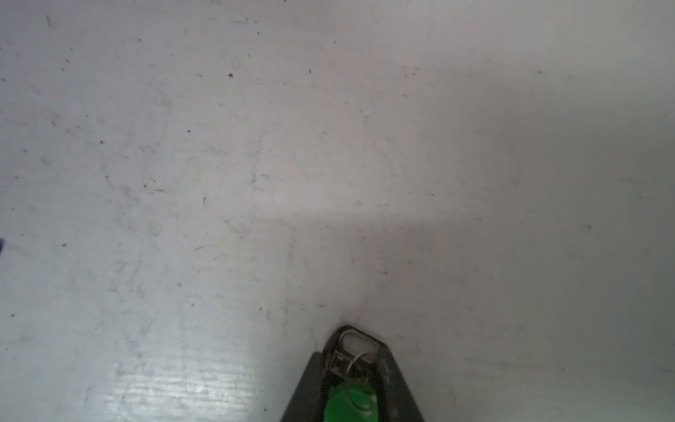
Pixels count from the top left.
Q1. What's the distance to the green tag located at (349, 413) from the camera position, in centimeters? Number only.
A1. 9.4

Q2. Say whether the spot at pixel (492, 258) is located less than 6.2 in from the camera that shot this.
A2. Yep.

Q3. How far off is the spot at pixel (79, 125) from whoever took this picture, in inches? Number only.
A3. 3.9

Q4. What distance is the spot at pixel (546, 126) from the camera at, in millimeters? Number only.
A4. 105

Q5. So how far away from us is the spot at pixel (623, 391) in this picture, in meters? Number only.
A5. 0.101

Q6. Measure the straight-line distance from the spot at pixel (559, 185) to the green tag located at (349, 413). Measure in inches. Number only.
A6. 4.6

